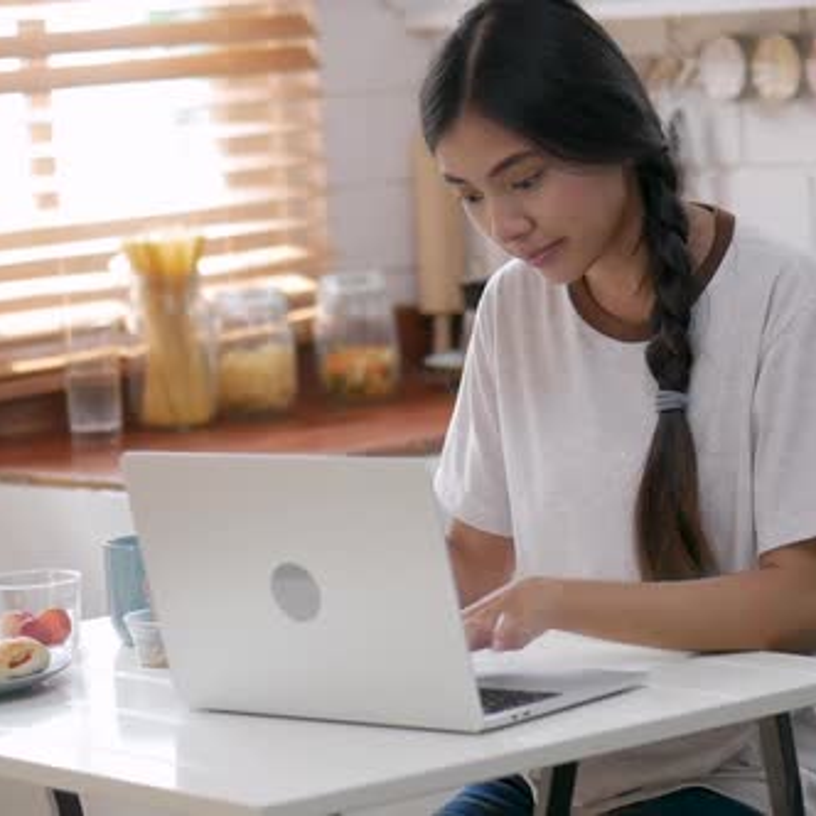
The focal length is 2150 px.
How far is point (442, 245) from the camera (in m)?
3.506
